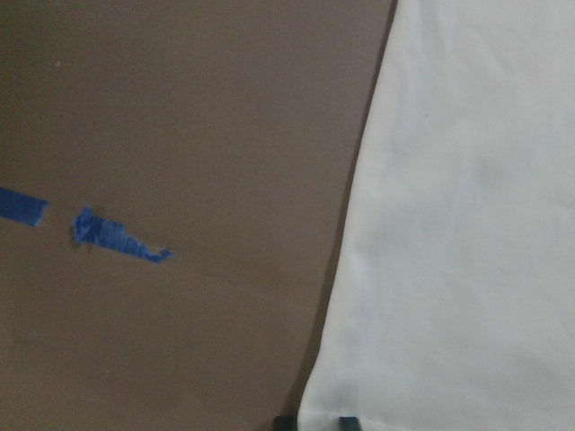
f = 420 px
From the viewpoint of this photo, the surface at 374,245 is 165 millimetres away.
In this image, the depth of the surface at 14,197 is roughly 153 millimetres.
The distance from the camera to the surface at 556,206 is 174 millimetres.
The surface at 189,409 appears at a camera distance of 152 millimetres.
